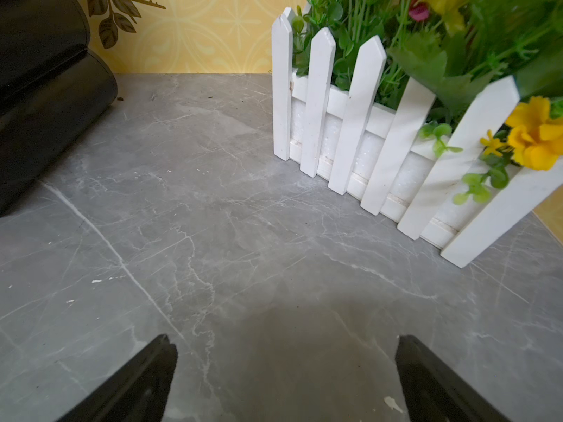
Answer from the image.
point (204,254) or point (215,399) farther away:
Point (204,254).
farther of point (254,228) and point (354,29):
Point (254,228).
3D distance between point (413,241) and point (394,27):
14.9 cm.
